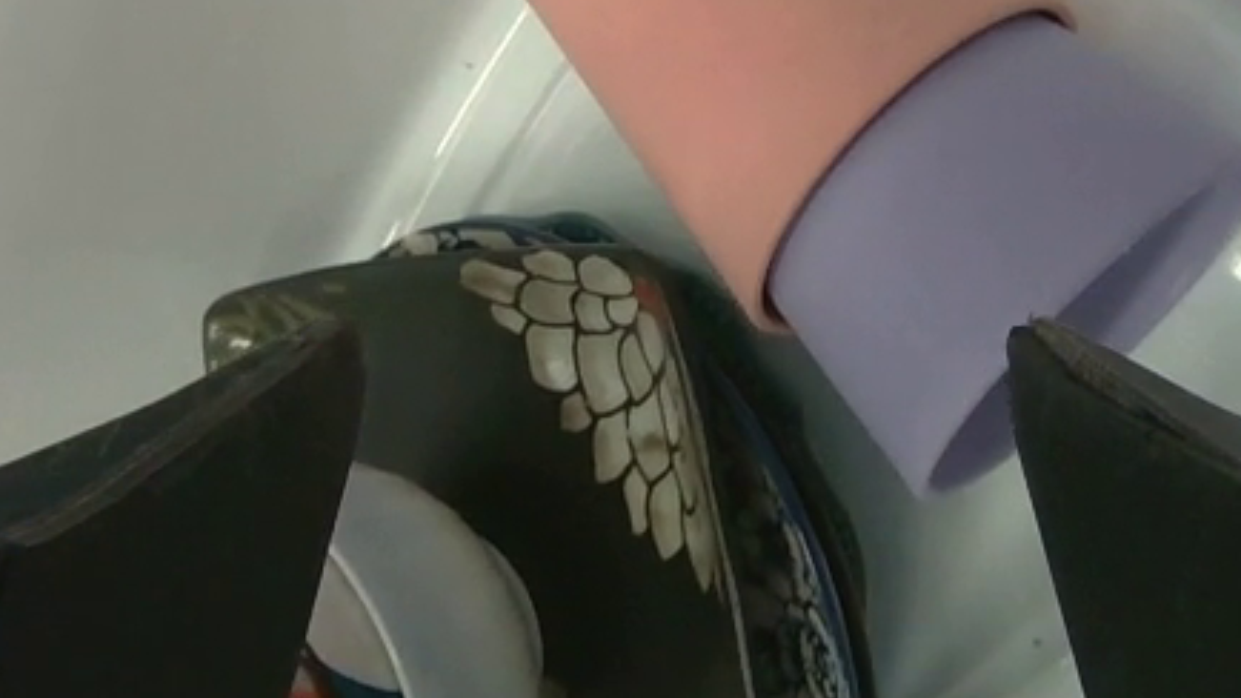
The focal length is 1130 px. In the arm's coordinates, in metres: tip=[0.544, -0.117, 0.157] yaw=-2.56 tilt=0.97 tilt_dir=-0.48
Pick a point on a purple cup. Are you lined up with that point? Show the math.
Purple cup: pixel (1030, 181)
Where the gripper would land if lowered vertically: (842, 299)
Error right in the picture ≈ 0.029 m
Error up in the picture ≈ 0.019 m
Picture right, in the arm's axes = (cos(yaw), sin(yaw)) = (cos(-2.56), sin(-2.56)) = (-0.836, -0.549)
Picture up, in the arm's axes = (-sin(yaw), cos(yaw)) = (0.549, -0.836)
Move = error right × picture right + error up × picture up = 0.029 × (-0.836, -0.549) + 0.019 × (0.549, -0.836) = (-0.014, -0.032) m
New position = tip + move = (0.544, -0.117) + (-0.014, -0.032) = (0.530, -0.149) m
Length of the move = √((-0.014)² + (-0.032)²) = 0.035 m
Lined up (within 0.02 m)? 0.035 ≥ 0.02, so no
